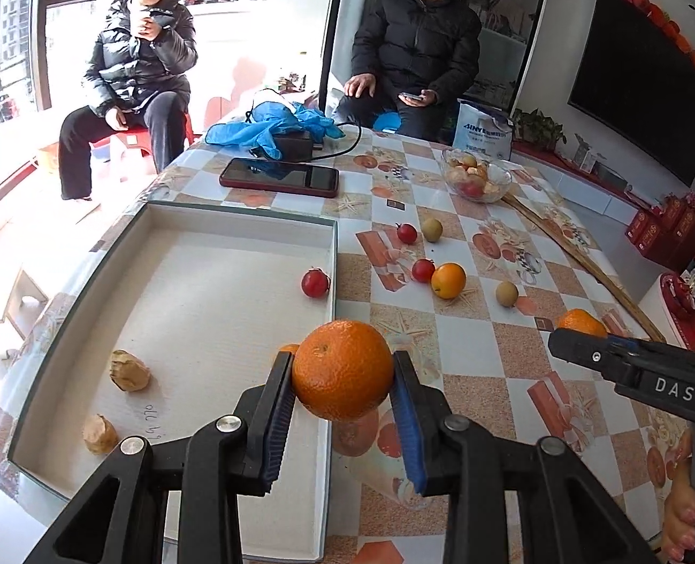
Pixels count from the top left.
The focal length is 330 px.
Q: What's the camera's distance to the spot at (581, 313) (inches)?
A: 6.8 in
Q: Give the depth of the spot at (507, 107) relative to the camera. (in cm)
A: 165.7 cm
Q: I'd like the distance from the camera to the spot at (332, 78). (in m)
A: 1.374 m
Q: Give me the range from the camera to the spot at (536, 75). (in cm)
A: 158.9 cm
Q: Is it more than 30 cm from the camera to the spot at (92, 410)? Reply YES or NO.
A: NO
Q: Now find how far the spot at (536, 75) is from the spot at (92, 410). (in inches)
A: 97.9 in
